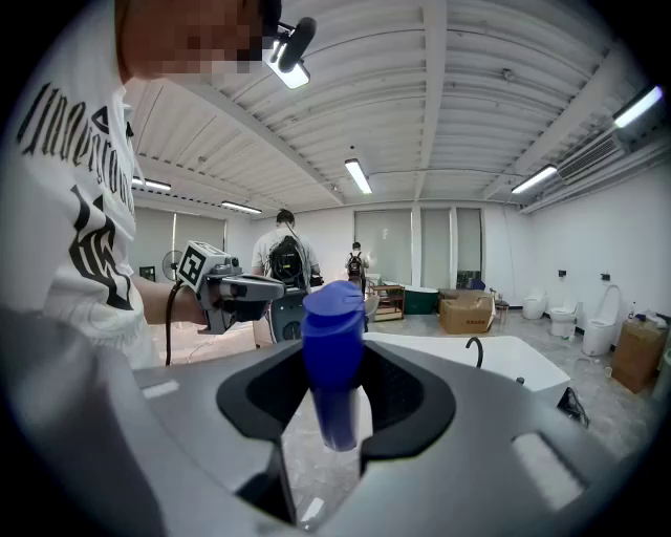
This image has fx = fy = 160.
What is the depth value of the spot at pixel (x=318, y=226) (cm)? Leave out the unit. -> 479
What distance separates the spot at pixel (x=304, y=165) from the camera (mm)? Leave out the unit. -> 2412
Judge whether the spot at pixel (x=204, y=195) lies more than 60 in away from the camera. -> yes
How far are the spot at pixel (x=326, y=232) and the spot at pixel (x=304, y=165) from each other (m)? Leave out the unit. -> 2.41
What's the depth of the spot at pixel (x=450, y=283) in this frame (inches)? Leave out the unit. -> 140
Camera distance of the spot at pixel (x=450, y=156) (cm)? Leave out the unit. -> 197
